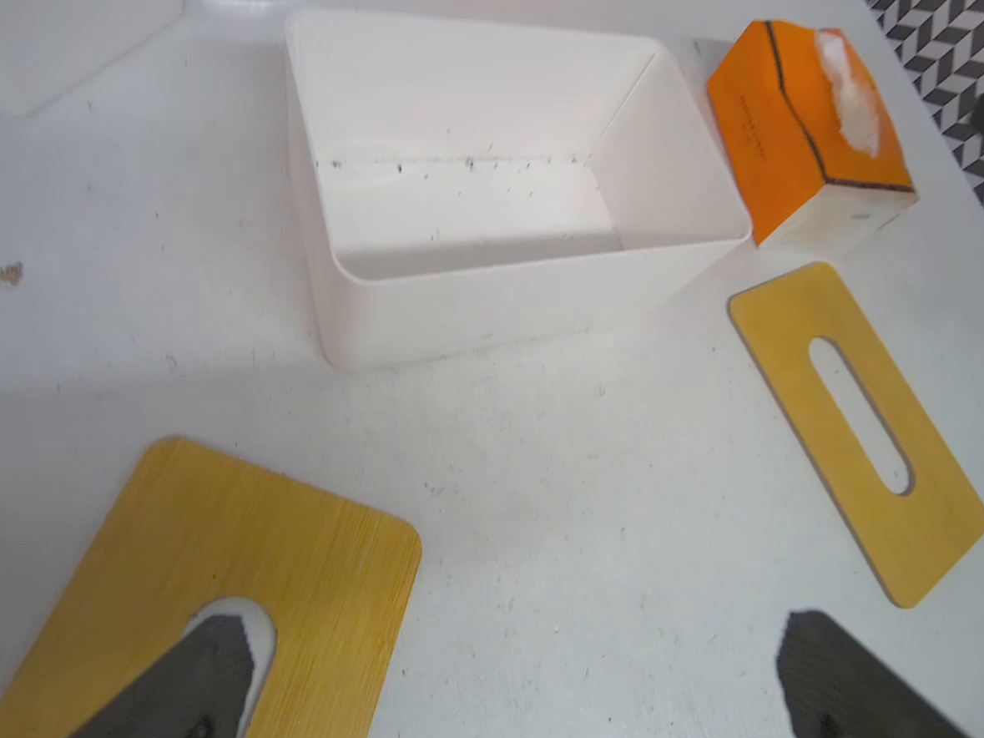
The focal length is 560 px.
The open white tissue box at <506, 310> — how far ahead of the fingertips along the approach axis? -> Measured along the approach axis, the fingertips are short of the open white tissue box at <506, 310> by 185 millimetres.
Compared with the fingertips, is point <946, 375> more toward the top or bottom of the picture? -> Point <946, 375> is nearer the top of the picture than the fingertips.
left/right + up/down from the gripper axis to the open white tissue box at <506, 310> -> To center the open white tissue box at <506, 310> on the tool axis, the gripper moves 9 millimetres to the right and 36 millimetres down.
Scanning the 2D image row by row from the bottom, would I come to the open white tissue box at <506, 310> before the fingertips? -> No.
